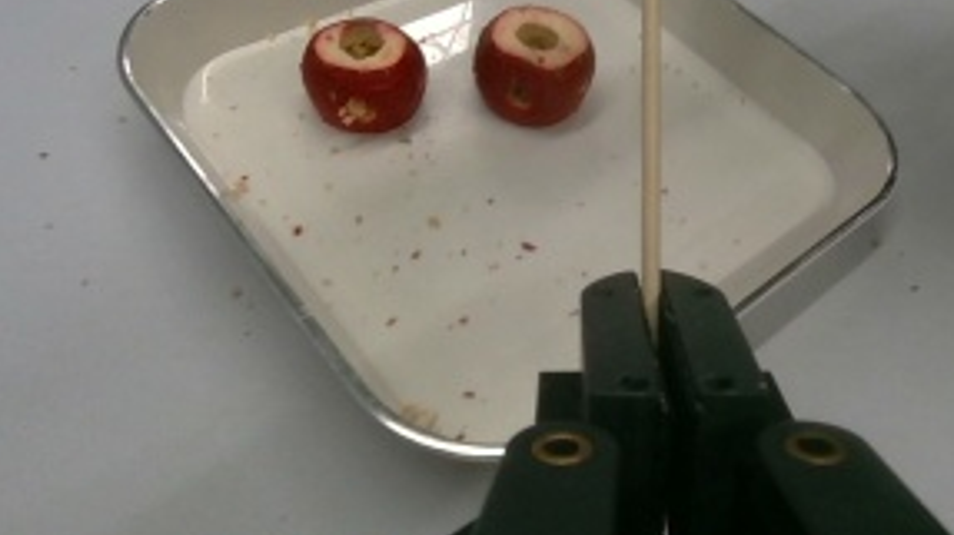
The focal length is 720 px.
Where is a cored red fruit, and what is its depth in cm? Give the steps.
Position in the image: (363, 61)
Endpoints: (304, 74), (427, 74)
Size in the image = 427 - 304 = 123 px
Physical size ≈ 2.9 cm
Distance = focal length * physical size / size in the image = 720 * 2.9 / 123 = 17.0 cm
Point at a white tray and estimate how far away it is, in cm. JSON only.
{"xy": [433, 234], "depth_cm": 16.6}
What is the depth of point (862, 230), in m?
0.19
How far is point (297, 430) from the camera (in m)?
0.14
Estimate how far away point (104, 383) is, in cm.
13.8
